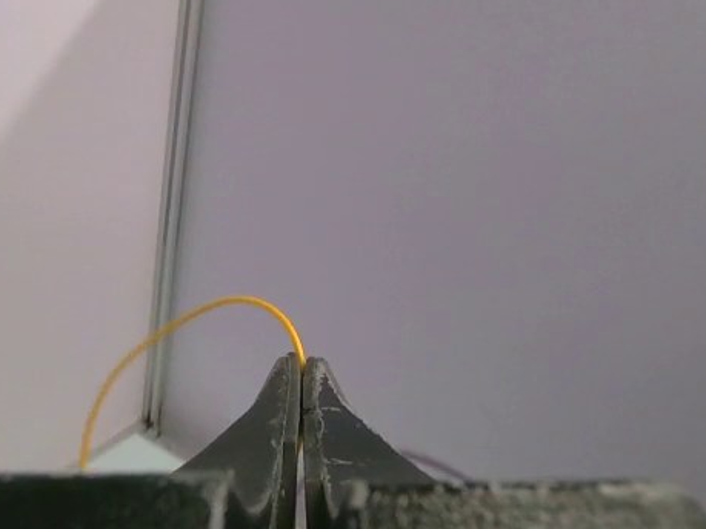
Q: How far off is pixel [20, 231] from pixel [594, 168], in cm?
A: roughly 71.3 centimetres
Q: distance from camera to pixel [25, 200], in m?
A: roughly 0.744 metres
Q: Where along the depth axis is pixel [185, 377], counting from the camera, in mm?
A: roughly 1095 millimetres
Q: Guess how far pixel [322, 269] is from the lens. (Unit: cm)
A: roughly 91.0 centimetres
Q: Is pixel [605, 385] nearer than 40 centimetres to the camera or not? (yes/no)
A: no
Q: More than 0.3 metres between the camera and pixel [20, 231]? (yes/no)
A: yes
